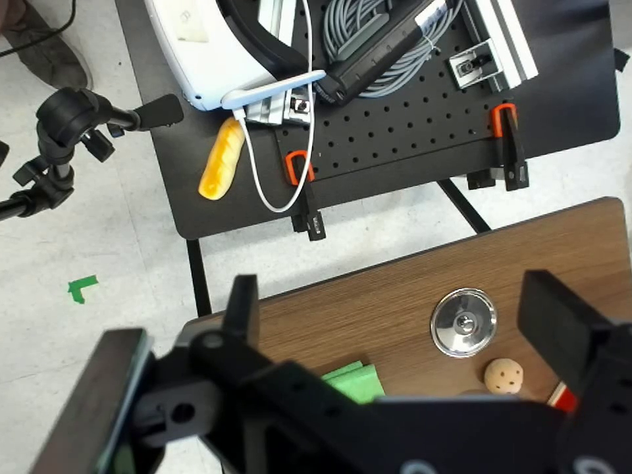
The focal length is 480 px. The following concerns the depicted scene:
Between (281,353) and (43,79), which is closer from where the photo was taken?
(281,353)

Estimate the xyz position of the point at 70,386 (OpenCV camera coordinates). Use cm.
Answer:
(-66.5, 40.4, 129.6)

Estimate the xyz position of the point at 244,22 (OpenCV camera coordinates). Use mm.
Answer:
(-67, -201, 450)

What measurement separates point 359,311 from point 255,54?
0.346 metres

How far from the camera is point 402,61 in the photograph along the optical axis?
0.579 meters

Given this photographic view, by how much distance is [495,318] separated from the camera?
665 mm

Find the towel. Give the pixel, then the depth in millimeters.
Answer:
(358, 384), 642 millimeters

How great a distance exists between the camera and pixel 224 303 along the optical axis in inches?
52.04

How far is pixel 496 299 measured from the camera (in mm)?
669

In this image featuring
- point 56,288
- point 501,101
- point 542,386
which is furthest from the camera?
point 56,288

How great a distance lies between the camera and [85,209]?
1.226 metres

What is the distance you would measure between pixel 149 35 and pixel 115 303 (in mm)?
909

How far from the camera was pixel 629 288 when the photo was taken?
0.704 meters

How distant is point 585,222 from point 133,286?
1059 mm

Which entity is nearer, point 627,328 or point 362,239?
point 627,328

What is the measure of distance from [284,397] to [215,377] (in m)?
0.024

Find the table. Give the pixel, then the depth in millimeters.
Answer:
[362,316], 640 millimeters

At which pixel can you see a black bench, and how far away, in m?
(416, 138), 0.604 m

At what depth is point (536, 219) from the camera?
66.5cm

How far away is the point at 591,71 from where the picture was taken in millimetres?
644
